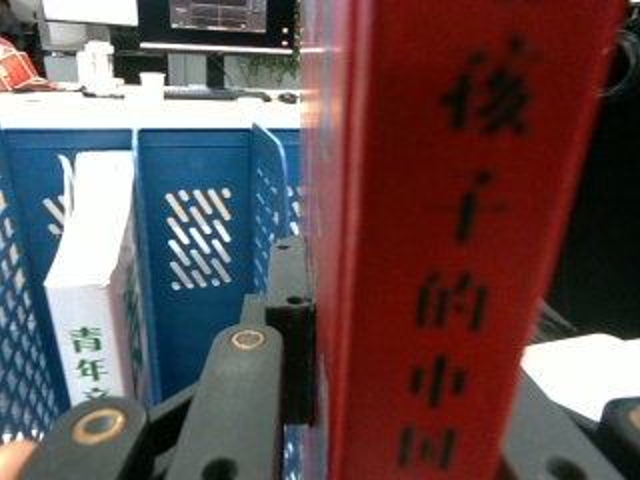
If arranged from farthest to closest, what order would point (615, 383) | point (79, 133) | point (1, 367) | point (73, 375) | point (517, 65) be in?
point (615, 383) → point (79, 133) → point (1, 367) → point (73, 375) → point (517, 65)

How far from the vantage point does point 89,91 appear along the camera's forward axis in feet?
4.868

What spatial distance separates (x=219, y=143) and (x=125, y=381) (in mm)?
212

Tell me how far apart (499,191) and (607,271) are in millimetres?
1552

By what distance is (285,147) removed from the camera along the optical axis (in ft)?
1.085

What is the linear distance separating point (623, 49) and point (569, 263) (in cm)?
63.3

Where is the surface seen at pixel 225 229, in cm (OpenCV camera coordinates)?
(-7.7, -0.9, 34.4)

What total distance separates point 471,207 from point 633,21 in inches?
59.06

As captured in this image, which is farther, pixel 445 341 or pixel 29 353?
pixel 29 353

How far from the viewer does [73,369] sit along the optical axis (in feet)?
0.424

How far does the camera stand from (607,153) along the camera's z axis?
4.163 ft

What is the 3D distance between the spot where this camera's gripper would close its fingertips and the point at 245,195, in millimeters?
236

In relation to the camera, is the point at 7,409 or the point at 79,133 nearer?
the point at 7,409

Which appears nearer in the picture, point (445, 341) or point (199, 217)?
point (445, 341)

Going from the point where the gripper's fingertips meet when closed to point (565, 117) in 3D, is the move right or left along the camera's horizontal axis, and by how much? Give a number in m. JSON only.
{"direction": "right", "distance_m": 0.017}

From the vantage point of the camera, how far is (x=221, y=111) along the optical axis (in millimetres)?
1455

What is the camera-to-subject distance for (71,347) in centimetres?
12.6

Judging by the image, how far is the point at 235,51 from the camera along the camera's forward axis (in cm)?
173.1

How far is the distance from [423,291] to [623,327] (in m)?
1.589

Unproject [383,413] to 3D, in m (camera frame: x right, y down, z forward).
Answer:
(0.007, 0.019, 0.048)

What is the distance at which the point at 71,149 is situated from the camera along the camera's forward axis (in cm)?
27.9

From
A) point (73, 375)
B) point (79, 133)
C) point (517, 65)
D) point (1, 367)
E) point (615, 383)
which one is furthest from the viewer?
point (615, 383)

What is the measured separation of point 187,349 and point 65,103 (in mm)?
1321

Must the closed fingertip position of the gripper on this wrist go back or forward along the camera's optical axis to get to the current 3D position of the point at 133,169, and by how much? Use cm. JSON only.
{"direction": "forward", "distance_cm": 11.8}

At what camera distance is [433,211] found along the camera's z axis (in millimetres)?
39

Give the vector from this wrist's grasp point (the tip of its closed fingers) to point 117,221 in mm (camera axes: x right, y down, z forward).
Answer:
(-82, -15, 50)

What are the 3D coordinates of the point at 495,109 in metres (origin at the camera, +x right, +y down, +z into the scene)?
(0.014, -0.011, 0.036)
